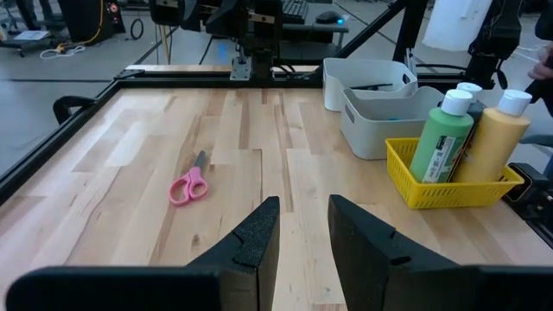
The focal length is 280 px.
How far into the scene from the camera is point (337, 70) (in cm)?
69.3

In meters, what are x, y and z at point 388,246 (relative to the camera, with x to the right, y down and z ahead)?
(0.026, 0.021, 0.065)

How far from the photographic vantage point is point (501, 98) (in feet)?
1.096

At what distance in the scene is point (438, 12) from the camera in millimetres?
3427

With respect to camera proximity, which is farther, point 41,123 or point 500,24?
point 41,123

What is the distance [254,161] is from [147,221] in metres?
0.191

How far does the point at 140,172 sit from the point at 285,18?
89.6 centimetres

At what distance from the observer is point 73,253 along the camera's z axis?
1.081 ft

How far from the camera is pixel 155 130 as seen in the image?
0.563 m

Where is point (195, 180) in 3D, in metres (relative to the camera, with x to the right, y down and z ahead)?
(-0.128, 0.033, 0.430)

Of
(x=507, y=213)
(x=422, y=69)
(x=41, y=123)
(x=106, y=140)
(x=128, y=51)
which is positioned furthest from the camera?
(x=128, y=51)

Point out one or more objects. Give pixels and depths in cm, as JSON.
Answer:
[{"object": "green bottle", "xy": [441, 137], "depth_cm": 33.3}, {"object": "yellow bottle", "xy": [491, 142], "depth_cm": 34.4}]

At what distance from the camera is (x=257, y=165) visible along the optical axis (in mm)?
477

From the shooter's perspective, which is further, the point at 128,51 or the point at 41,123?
the point at 128,51

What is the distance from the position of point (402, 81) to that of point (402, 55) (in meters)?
0.094

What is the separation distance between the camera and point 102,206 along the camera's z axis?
39.1 centimetres

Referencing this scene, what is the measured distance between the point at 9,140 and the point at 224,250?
2.893 meters

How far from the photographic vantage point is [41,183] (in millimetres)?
425
